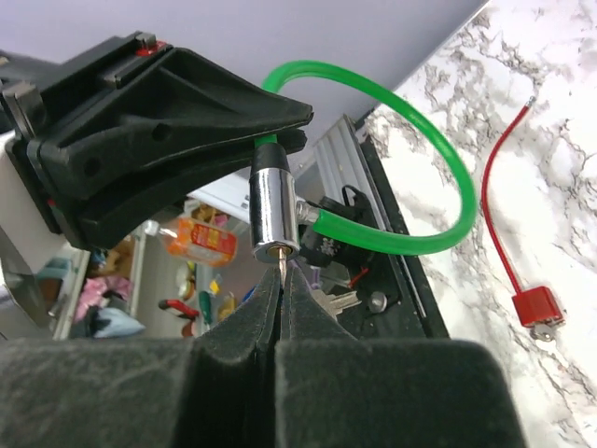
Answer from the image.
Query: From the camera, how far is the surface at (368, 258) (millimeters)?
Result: 534
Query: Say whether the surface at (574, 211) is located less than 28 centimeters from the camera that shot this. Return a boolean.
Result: false
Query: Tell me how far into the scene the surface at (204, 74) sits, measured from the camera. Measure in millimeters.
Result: 193
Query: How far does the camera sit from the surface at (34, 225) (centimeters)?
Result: 15.2
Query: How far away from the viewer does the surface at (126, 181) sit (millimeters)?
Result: 169
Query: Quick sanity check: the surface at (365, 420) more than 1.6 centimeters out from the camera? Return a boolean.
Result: true
